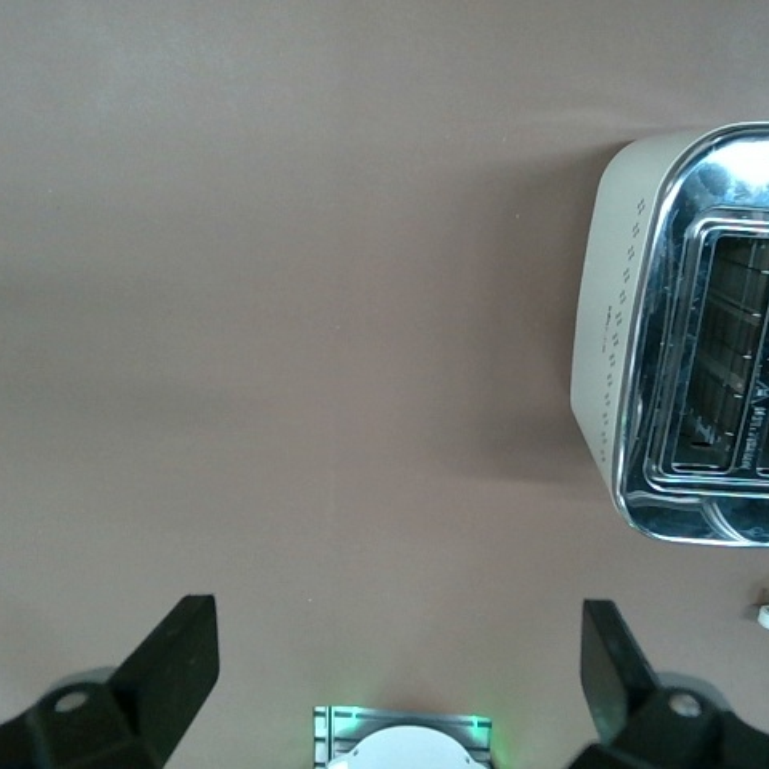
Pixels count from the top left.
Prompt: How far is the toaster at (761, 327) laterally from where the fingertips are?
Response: Right by 7.4 in

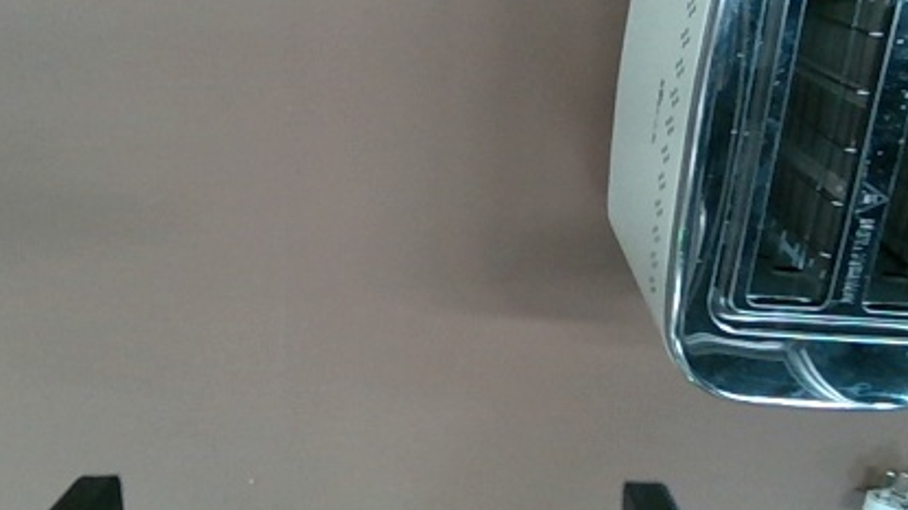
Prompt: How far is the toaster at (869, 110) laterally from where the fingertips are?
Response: Right by 7.5 in

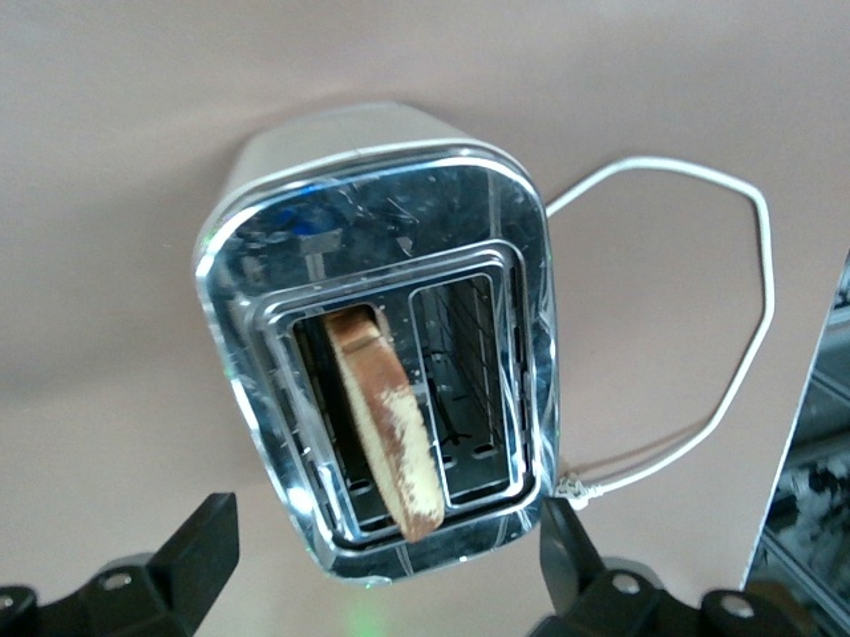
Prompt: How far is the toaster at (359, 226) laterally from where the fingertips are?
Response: Left by 0.6 in

